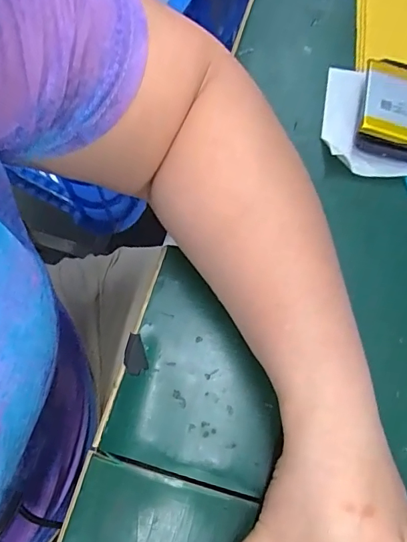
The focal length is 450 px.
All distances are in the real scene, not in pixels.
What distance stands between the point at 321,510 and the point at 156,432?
0.390ft

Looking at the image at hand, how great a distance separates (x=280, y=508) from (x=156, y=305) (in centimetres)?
16.1

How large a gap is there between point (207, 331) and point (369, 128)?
7.34 inches

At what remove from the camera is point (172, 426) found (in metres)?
0.278

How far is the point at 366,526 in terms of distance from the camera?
0.620ft

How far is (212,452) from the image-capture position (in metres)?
0.272

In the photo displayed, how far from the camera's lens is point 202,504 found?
26.2 centimetres

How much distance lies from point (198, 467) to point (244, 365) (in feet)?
0.246

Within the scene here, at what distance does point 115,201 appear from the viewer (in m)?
0.525

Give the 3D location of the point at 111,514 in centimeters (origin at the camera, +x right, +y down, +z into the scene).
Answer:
(-5.9, 15.5, 25.7)

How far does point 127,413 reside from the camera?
0.280 m

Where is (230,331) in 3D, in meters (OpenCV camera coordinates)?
(0.019, 0.045, 0.309)

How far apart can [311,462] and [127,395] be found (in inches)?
5.27

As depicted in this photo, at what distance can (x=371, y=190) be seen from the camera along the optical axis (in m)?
0.358

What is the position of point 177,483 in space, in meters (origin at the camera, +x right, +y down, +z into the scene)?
(-0.017, 0.139, 0.267)

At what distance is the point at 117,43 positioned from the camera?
0.233 metres

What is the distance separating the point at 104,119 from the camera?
23.9 cm
